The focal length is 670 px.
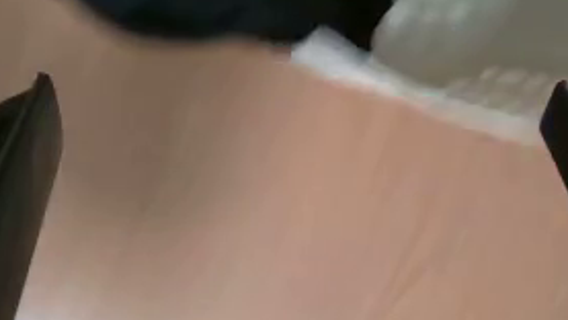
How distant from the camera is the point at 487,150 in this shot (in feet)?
2.25

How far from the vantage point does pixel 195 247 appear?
2.133 ft

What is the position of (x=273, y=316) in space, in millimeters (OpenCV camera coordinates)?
(-11, 157, 673)

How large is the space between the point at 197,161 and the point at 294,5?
35.8cm

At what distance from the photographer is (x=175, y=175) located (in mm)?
638

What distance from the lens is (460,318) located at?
707 mm

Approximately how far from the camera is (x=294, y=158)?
65.5 cm

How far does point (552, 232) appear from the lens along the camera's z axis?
71.2cm

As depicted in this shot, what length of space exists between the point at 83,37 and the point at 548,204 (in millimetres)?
499

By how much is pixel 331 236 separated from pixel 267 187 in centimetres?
8.2

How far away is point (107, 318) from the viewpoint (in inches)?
25.39

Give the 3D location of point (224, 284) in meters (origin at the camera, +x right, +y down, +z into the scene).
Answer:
(-0.060, 0.122, 0.660)

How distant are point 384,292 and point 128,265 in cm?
26.0

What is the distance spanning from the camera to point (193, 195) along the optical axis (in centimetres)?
64.3

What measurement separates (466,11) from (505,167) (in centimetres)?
17.4

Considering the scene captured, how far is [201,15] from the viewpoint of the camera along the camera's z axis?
301 mm

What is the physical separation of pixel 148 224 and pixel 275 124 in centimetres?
15.7

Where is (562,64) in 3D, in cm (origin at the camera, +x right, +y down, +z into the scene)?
(20.8, -7.2, 50.2)
